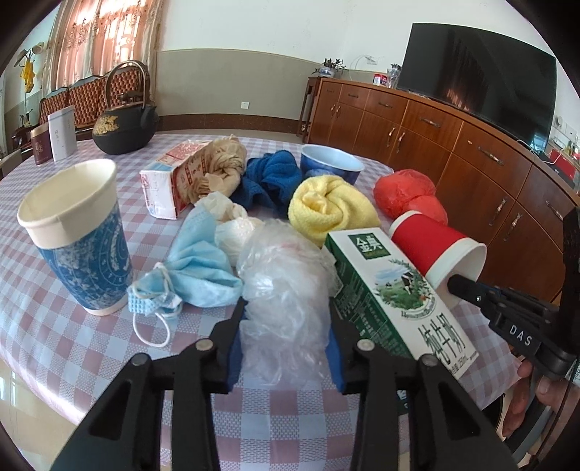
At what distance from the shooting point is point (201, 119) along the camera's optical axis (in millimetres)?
2075

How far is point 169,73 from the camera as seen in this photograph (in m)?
1.590

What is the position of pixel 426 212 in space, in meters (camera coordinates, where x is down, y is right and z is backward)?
(-0.041, 0.169, -0.221)

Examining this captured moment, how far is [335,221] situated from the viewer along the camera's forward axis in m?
0.168

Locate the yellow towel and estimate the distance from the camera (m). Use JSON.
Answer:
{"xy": [327, 208], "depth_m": 0.172}

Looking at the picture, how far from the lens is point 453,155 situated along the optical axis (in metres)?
0.720

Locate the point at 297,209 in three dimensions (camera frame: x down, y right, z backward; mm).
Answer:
(-29, 11, -168)

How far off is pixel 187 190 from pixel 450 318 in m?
0.252

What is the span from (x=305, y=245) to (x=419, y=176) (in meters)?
0.230

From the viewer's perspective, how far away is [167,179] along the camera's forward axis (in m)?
0.167

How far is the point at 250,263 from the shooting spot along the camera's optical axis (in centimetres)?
11.9

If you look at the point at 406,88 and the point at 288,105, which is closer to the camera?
the point at 406,88

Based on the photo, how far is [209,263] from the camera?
131 millimetres

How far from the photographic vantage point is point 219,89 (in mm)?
1898

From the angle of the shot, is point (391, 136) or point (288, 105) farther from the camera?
point (288, 105)

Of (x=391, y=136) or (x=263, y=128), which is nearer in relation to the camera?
(x=391, y=136)

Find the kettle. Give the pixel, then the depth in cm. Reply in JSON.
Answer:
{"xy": [122, 130], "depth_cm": 27.5}

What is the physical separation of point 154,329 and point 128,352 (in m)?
0.024

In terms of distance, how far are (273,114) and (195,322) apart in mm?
2679

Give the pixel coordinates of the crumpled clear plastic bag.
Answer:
(285, 285)
